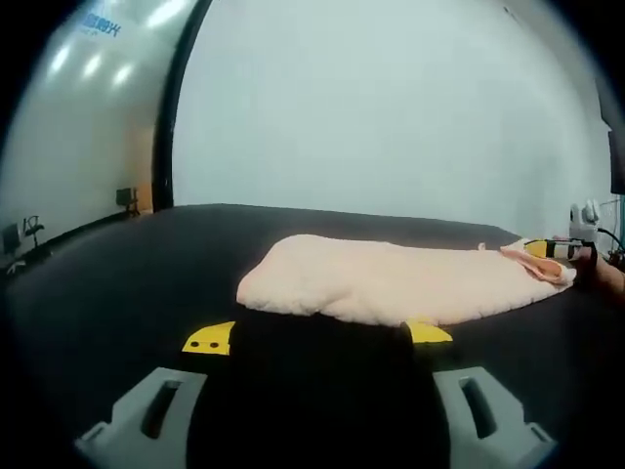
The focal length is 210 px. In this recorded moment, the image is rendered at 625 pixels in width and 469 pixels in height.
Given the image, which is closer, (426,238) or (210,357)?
(210,357)

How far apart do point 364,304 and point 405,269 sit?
53 mm

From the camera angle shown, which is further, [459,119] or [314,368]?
[459,119]

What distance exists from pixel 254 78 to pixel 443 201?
2.278 ft

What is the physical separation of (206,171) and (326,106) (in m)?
0.399

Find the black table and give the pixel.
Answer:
[146, 264]

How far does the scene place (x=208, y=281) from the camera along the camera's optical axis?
0.171 meters

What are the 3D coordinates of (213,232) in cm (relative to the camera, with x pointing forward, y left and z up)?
(25.6, 14.1, 0.3)

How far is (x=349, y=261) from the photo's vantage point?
0.172 m

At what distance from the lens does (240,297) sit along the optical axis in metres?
0.135

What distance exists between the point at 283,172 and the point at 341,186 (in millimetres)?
164

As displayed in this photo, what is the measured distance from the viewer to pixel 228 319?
104 mm

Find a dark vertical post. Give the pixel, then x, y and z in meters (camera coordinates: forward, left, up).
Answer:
[166, 127], at (0.463, 0.482, 0.341)

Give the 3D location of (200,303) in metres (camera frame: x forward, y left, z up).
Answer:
(0.139, 0.093, -0.055)

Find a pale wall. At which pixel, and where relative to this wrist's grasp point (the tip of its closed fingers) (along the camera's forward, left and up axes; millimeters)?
(391, 107), offset (366, -215, 415)

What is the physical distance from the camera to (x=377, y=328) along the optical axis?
0.358 feet

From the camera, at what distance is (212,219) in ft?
1.120

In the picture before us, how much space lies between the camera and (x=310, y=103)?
1.606 feet

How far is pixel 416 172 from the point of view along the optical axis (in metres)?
0.548

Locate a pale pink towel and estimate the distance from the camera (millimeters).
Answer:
(391, 283), 139 millimeters

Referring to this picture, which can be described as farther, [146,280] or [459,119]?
[459,119]
